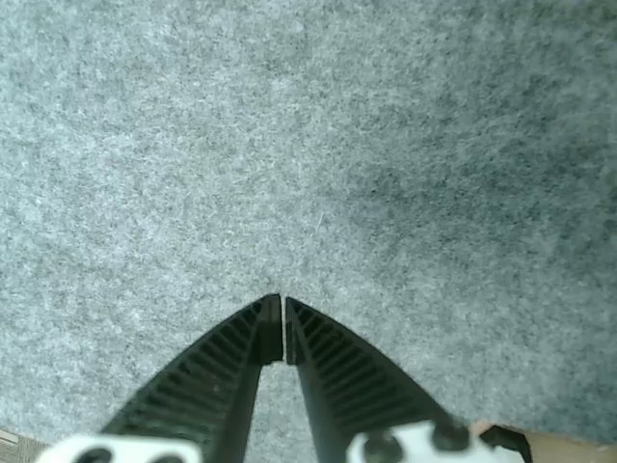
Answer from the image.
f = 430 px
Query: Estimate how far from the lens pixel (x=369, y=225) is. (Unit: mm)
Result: 166
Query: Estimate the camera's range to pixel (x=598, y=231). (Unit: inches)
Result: 6.1
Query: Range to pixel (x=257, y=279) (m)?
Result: 0.178
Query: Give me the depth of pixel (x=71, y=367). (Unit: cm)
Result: 20.1
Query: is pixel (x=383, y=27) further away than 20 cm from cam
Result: No
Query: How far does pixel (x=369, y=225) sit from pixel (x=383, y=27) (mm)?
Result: 69
